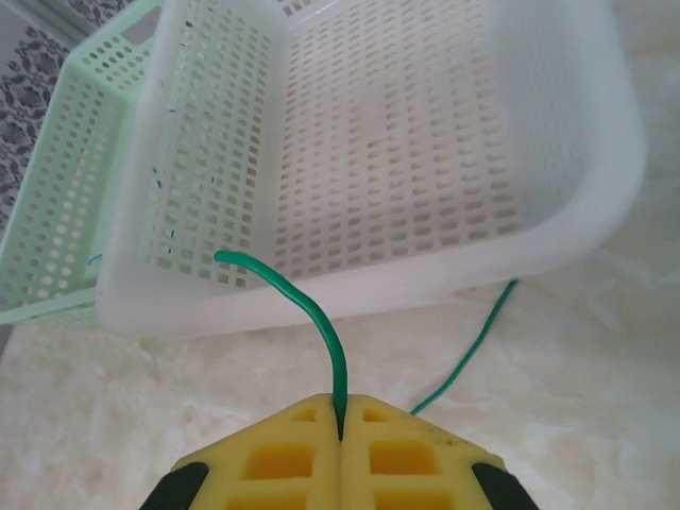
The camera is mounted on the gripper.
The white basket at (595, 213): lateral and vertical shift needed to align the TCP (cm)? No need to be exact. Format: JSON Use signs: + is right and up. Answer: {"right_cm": 7, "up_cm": 3}
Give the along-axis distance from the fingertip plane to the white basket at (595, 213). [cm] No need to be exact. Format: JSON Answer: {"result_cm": 4}
